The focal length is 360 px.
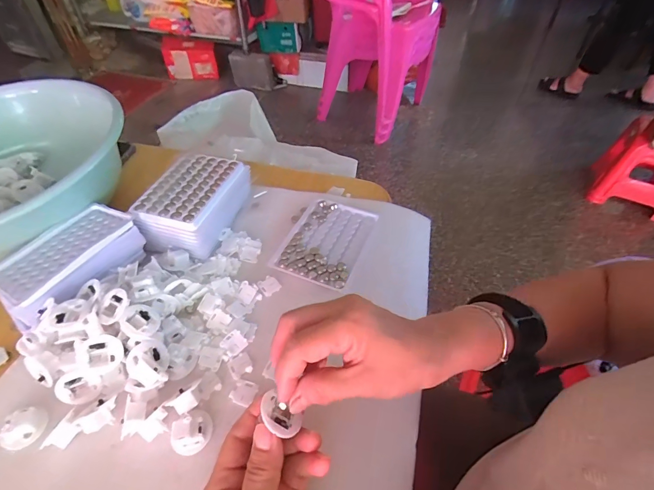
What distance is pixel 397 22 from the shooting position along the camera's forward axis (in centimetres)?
173.8

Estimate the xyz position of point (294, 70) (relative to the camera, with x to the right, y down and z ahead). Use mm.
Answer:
(-221, -1182, 2409)

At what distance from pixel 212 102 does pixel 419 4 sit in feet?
4.90

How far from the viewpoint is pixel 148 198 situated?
41.0 centimetres

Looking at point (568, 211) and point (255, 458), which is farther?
point (568, 211)

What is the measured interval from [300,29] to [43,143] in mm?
2279

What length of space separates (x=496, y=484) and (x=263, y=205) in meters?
0.38

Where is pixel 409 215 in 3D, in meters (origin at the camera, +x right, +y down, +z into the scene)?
(0.110, -0.039, 0.472)

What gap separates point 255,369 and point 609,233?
1.72 metres

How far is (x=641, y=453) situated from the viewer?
183 millimetres

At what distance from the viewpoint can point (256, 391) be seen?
30.9 centimetres

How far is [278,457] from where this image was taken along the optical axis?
0.748 ft

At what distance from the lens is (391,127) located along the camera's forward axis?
194.0 centimetres

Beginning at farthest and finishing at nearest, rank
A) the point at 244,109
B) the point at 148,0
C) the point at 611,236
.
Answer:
1. the point at 148,0
2. the point at 611,236
3. the point at 244,109

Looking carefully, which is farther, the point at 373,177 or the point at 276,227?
the point at 373,177

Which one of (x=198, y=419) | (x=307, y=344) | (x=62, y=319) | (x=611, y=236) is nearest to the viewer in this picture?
(x=307, y=344)

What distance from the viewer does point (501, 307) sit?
0.975ft

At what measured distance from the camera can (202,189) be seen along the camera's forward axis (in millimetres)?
419

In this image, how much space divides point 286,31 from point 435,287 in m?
2.01

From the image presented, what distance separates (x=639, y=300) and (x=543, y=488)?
192 mm

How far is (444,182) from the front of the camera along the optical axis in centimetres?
166.7

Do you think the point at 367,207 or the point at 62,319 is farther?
the point at 367,207

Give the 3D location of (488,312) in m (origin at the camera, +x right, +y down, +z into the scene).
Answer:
(0.131, 0.055, 0.290)
